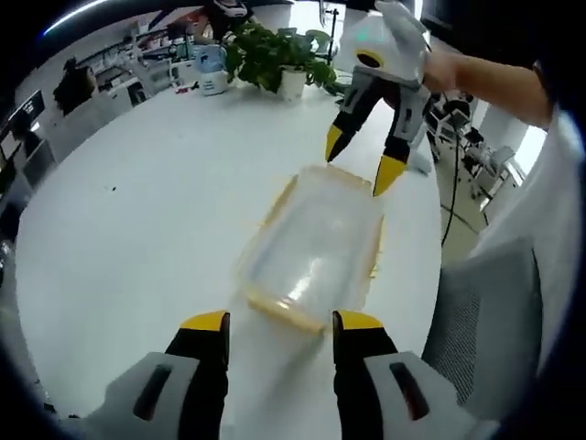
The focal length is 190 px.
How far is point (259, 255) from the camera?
23.2 cm

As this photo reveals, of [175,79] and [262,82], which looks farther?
[175,79]

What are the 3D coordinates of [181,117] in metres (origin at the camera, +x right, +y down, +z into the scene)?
(-0.320, -0.310, 0.452)

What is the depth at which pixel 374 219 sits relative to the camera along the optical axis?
28.6 centimetres

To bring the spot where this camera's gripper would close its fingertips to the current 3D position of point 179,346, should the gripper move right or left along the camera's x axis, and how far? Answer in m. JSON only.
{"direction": "left", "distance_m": 0.044}

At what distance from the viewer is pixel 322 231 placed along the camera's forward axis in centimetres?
26.2

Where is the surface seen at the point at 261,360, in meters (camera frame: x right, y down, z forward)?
(-0.028, 0.141, 0.160)

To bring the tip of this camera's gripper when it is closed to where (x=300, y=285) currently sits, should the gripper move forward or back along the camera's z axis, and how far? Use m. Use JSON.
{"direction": "forward", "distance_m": 0.090}

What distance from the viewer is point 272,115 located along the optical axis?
0.468 metres

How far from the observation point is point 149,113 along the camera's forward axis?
1.627 feet

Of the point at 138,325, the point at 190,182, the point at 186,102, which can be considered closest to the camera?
the point at 138,325

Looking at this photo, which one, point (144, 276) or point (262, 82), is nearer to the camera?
point (144, 276)

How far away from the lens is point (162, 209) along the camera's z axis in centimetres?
25.5

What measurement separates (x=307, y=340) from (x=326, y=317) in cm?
3.4

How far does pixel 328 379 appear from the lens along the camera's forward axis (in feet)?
0.497

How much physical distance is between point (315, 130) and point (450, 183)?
8.284 ft

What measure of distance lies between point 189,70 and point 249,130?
2718 mm

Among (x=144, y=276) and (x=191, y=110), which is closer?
(x=144, y=276)

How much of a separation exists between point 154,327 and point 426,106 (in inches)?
14.86

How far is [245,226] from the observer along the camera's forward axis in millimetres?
254

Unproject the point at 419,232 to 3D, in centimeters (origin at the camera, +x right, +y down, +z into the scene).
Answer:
(22.8, 1.8, 28.3)

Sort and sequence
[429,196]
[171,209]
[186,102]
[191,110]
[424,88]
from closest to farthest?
[424,88]
[171,209]
[429,196]
[191,110]
[186,102]

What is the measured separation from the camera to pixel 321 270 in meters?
0.228

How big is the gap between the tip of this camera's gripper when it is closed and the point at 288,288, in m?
0.090

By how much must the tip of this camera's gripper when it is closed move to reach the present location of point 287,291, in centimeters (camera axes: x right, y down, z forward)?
(0.1, 2.7, 8.5)

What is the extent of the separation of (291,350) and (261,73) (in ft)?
2.220

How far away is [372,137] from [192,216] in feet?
1.563
